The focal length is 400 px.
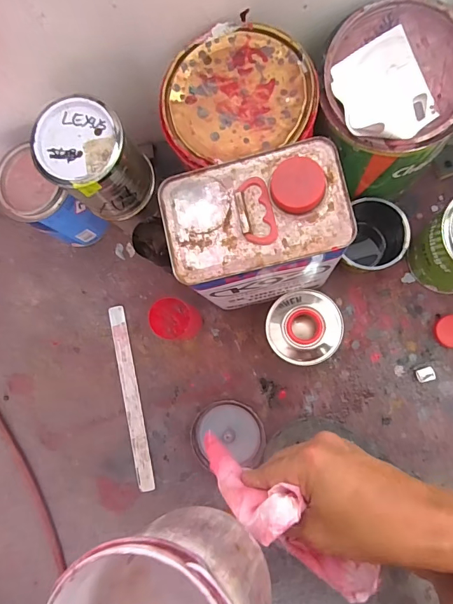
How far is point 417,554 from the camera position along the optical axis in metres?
0.24

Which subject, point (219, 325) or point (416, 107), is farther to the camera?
point (219, 325)

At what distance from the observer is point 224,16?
43.3cm

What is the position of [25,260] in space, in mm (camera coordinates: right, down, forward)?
(-335, -68, 666)

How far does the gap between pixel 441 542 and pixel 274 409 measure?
0.35 metres

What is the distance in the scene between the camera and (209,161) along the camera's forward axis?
42.0 cm

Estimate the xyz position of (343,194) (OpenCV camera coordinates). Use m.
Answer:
(0.104, -0.095, 0.356)

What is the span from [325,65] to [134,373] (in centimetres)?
47.5

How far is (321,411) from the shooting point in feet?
1.87

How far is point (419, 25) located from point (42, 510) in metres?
0.81

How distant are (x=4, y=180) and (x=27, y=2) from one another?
8.60 inches

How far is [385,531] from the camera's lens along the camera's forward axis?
0.25 m

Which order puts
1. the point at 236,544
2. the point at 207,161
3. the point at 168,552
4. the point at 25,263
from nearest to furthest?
the point at 168,552, the point at 236,544, the point at 207,161, the point at 25,263

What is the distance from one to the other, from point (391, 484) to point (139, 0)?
484 mm

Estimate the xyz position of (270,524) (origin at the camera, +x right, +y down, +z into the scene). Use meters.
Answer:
(0.032, 0.163, 0.281)

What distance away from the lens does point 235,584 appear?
18.1cm

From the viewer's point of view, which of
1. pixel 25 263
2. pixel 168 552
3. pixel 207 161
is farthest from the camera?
pixel 25 263

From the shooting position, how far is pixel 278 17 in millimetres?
445

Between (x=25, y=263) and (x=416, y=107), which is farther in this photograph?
(x=25, y=263)

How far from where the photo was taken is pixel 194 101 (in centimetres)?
43.4

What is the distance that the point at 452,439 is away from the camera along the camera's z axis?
540 mm

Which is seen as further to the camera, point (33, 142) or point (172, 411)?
point (172, 411)

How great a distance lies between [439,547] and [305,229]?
0.835ft
